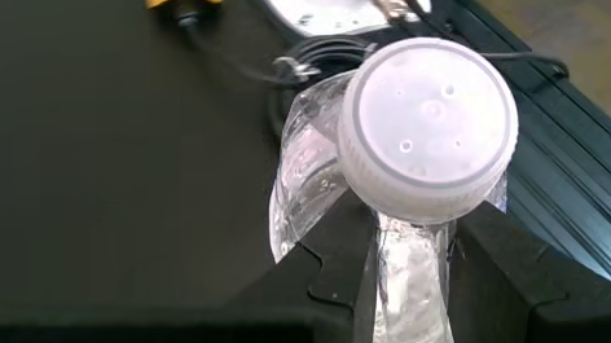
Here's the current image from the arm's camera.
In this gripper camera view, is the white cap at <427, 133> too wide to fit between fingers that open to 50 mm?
No
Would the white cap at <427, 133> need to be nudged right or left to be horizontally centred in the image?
Left
